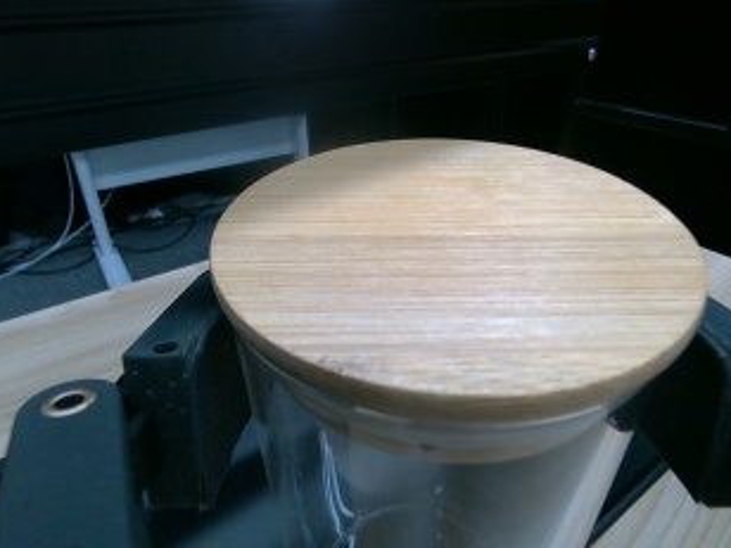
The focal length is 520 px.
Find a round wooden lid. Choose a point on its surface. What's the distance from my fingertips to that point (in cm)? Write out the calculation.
Where the fingertips would meet: at (423, 297), depth ≈ 11.4 cm
Round wooden lid: at (454, 278), depth ≈ 7.1 cm
Ahead = object depth − fingertip depth = 7.1 − 11.4 = -4.3 cm
Right of the fingertips ≈ 0.1 cm
Down from the fingertips ≈ -0.5 cm
Distance = √(ahead² + right² + down²) = √((-4.3)² + 0.1² + (-0.5)²) = 4.3 cm
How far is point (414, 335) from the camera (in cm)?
6.2
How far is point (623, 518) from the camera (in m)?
0.248
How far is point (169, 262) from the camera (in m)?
1.789
